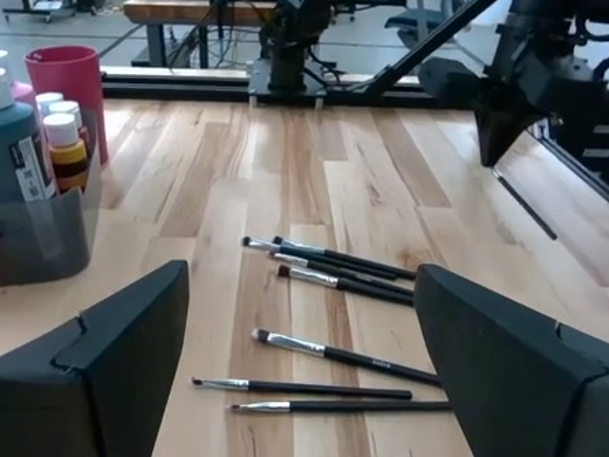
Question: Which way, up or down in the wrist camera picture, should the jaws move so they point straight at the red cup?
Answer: Up.

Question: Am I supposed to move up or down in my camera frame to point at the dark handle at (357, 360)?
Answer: Down.

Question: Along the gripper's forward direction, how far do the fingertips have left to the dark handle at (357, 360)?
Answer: 158 mm.

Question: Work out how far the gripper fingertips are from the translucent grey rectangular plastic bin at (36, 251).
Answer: 307 mm.

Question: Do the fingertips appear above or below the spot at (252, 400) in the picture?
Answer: Above.

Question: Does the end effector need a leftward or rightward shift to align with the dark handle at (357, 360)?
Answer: Right.

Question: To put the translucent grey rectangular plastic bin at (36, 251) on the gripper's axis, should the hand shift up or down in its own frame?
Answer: Down.

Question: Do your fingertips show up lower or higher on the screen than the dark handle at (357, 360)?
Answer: Higher.

